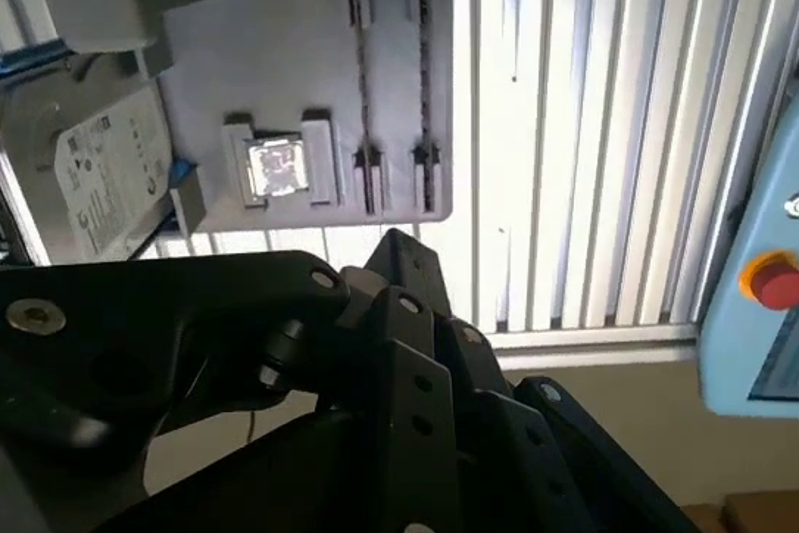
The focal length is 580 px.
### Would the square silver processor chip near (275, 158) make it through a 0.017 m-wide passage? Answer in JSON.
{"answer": false}

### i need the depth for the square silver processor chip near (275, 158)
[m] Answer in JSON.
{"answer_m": 0.351}

